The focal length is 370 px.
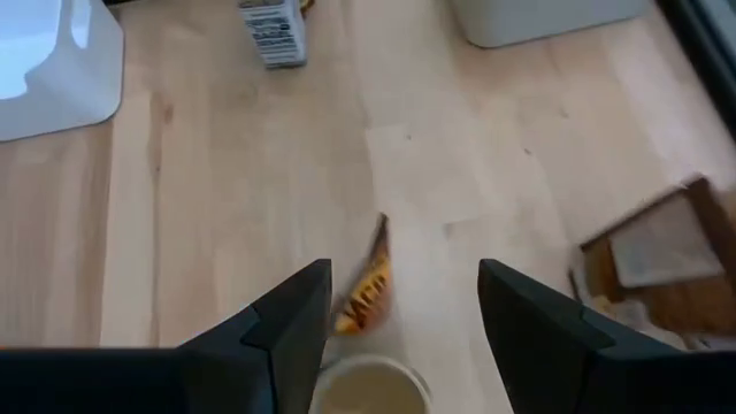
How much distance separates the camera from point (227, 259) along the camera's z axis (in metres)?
0.302

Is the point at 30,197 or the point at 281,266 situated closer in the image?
the point at 281,266

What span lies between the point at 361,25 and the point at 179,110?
195 mm

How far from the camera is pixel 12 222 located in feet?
1.063

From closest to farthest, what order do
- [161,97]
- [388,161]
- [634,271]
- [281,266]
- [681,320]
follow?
[681,320] < [634,271] < [281,266] < [388,161] < [161,97]

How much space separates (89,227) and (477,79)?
368mm

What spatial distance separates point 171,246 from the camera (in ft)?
1.011

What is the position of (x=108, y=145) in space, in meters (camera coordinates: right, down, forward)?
(-0.244, -0.058, 0.344)

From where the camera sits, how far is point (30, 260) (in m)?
0.312

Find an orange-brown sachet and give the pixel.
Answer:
(367, 292)

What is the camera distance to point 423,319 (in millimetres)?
278

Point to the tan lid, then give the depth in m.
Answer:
[368,389], 0.170 m

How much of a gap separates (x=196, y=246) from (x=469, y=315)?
0.226 m

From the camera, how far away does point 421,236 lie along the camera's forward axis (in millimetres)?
298

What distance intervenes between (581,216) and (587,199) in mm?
16

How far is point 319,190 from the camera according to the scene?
1.038 ft

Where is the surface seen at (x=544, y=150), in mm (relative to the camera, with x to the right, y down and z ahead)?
(148, -49, 315)

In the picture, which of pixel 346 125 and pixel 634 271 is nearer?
pixel 634 271

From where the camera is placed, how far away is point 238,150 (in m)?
0.334
